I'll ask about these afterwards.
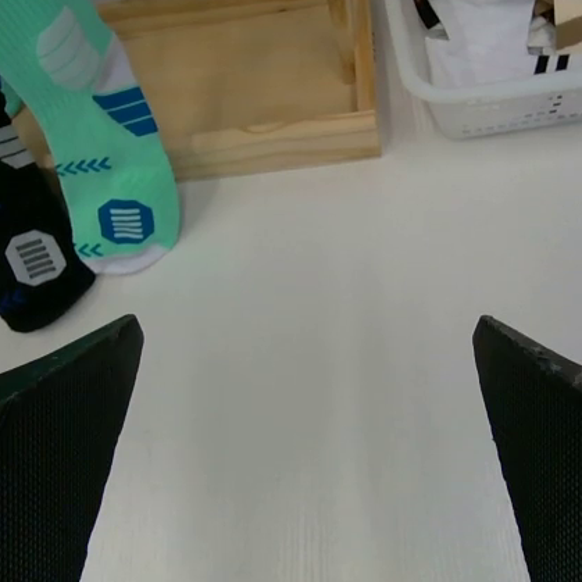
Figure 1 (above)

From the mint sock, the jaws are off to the right as seen in the photo.
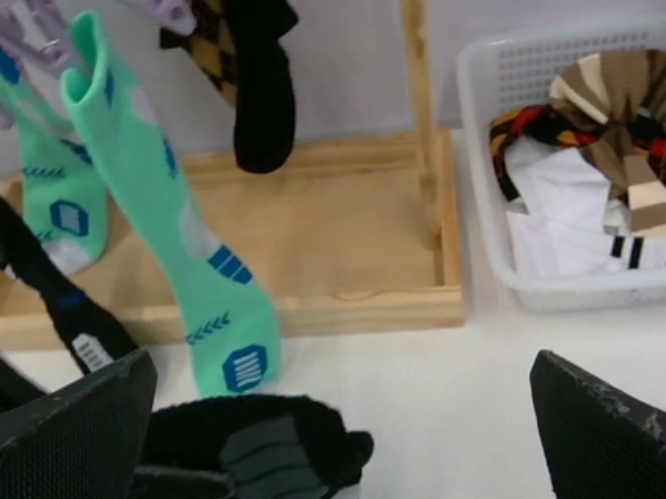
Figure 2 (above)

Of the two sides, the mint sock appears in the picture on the left.
